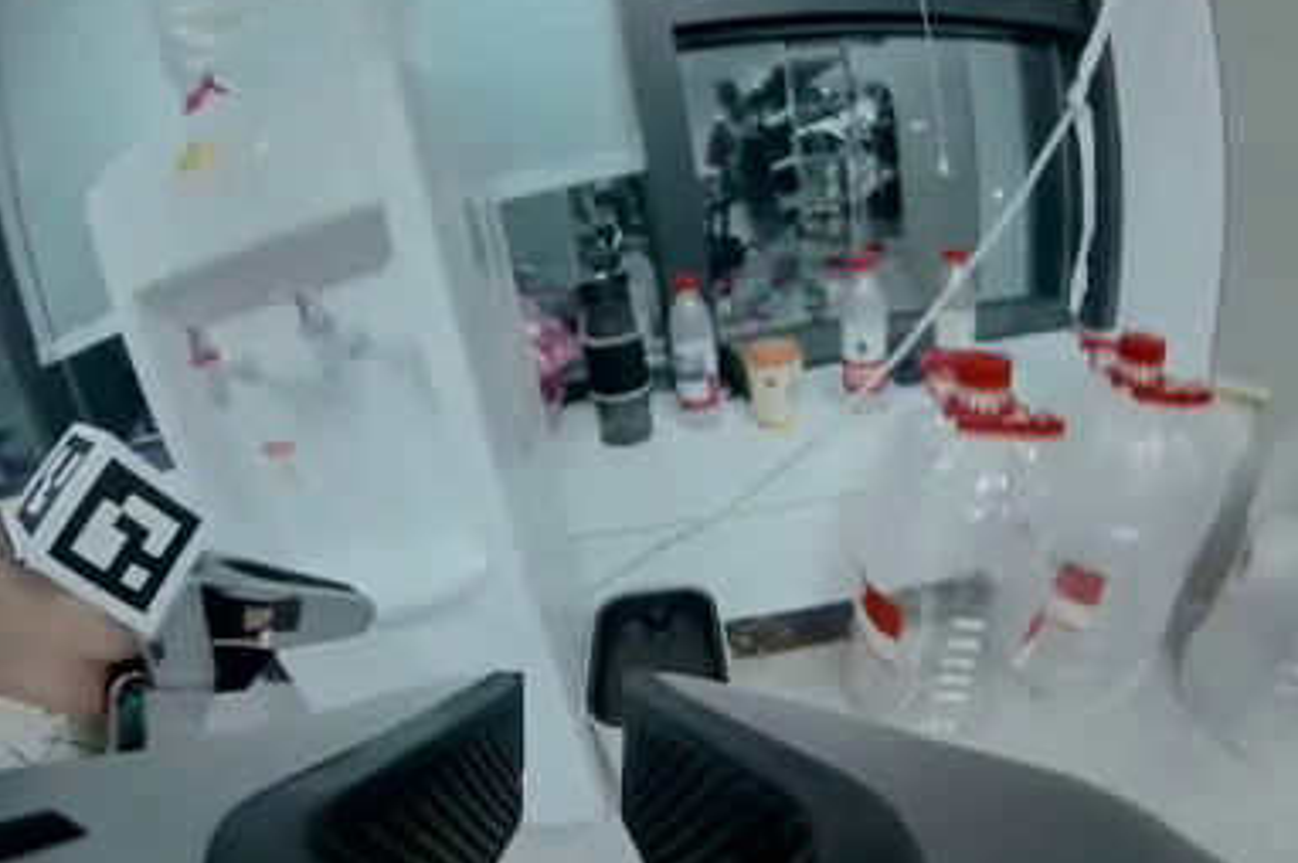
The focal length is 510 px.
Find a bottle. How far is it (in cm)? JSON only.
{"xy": [698, 382], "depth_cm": 74.3}
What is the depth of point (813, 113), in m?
0.897
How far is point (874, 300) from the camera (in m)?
0.651
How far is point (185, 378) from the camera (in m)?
0.375
